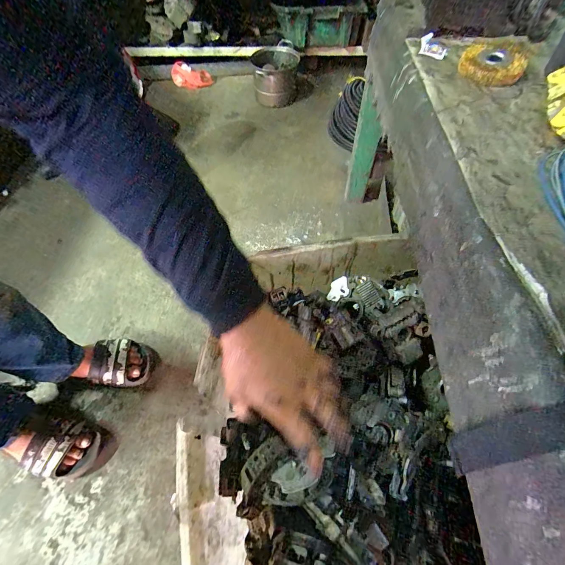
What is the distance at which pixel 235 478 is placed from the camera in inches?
14.04

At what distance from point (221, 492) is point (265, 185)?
111.3 centimetres

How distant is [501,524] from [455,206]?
1.090 ft

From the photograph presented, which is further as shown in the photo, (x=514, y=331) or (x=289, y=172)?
(x=289, y=172)

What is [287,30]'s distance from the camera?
1.630m

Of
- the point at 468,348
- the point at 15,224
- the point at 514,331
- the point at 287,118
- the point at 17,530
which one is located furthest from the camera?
the point at 287,118

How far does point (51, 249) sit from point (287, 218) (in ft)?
2.834

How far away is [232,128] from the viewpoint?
4.524 ft

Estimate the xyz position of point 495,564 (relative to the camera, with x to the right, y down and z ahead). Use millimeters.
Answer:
(176, 233, 252)

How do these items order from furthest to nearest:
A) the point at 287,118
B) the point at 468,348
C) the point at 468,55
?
the point at 287,118, the point at 468,55, the point at 468,348

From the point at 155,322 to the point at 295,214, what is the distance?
23.44 inches

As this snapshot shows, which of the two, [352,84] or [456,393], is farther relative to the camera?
[352,84]

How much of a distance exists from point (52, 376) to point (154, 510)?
1.234 feet

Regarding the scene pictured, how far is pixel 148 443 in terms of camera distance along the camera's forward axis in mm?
719

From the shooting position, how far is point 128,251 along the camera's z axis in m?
1.071

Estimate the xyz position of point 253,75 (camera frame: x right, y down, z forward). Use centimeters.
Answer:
(-14.0, -98.4, 145.2)

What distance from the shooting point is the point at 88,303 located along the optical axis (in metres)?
0.948

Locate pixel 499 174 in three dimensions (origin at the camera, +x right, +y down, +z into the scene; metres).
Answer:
(0.283, -0.142, 0.399)

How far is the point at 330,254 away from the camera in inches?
19.85

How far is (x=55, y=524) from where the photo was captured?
2.142ft

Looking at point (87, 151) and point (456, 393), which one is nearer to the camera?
point (456, 393)

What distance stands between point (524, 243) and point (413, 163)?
22.8cm

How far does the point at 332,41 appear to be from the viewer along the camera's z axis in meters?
1.512
